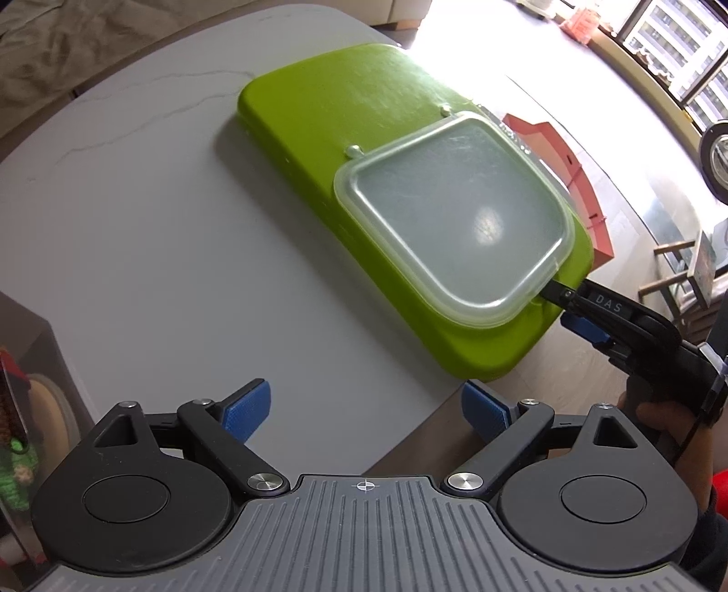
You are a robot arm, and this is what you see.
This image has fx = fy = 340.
<question>what depth is pixel (266, 313) at</question>
<answer>21.6cm</answer>
<question>Estimate the distance from the camera to pixel (171, 105).</question>
<answer>27.1cm</answer>
<question>Any idea how far pixel (266, 313) is from pixel (171, 105)?</question>
<answer>25.9cm</answer>
<question>pixel (644, 269) or pixel (418, 253) nearer to camera</question>
<answer>pixel (418, 253)</answer>
